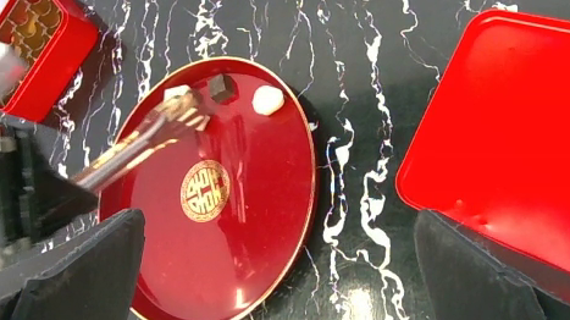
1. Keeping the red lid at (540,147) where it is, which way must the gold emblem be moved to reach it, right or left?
Right
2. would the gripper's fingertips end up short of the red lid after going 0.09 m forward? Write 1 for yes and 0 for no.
1
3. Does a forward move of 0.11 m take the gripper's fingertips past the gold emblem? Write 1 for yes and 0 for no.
0
